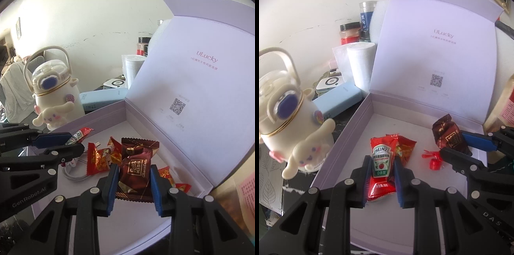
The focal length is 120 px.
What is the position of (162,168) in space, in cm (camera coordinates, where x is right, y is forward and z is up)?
(5.2, 16.5, -6.1)

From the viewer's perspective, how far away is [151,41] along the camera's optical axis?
20.5cm

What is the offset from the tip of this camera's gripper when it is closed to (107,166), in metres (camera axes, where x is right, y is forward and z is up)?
(-0.039, 0.055, -0.016)

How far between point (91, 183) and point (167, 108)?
0.17 m

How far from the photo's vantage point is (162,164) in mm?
195

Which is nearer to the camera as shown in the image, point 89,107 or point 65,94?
point 65,94

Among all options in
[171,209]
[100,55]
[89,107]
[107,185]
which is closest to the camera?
[171,209]

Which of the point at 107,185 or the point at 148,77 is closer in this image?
the point at 107,185

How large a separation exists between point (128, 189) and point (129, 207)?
2.86 inches

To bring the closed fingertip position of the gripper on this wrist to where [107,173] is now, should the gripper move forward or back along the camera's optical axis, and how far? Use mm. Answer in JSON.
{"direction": "forward", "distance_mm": 63}

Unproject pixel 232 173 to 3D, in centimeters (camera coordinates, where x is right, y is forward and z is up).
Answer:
(12.1, 9.2, -5.1)

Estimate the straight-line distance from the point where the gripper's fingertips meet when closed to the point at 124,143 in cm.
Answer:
3.0

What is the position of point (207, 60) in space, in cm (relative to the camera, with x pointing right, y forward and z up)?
(10.7, 11.9, 9.4)

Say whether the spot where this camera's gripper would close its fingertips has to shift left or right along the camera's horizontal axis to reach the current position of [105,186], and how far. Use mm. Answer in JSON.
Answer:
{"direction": "left", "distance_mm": 24}

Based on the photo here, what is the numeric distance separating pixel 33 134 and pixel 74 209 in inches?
4.13

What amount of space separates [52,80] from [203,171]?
259 mm

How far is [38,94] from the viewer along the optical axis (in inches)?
6.76

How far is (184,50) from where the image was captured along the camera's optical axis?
14.5 centimetres

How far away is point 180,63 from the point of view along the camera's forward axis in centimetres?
15.1

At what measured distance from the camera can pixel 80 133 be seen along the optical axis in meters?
0.15

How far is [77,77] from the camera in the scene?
2.238 ft

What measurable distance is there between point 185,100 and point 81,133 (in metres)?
0.14

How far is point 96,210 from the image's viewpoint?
6.0 centimetres

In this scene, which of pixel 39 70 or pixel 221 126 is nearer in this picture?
pixel 221 126

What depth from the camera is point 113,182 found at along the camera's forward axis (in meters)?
0.09

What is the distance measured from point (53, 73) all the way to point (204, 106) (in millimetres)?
228

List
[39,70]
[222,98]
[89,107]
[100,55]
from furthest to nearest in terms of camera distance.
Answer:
[100,55] > [89,107] > [39,70] > [222,98]
